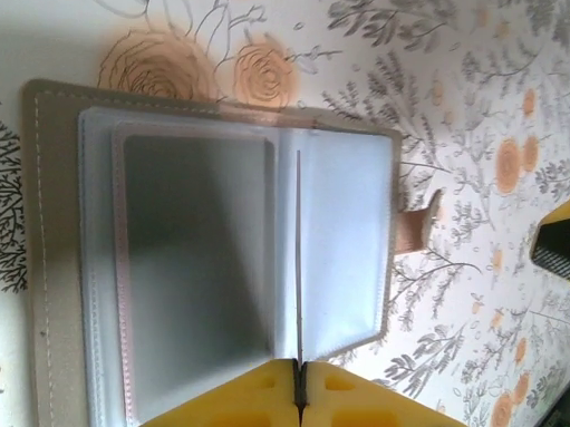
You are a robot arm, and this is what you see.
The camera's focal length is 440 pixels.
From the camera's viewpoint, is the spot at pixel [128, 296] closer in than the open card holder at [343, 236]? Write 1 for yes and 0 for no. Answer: 1
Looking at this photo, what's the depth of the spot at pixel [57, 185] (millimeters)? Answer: About 119 millimeters.
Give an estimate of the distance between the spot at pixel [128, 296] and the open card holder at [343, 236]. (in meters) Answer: About 0.097 meters.
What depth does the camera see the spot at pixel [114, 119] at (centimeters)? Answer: About 12.4 centimeters.
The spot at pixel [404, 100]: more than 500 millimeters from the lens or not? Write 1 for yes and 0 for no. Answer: 0
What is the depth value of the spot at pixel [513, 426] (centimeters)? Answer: About 36.3 centimeters.
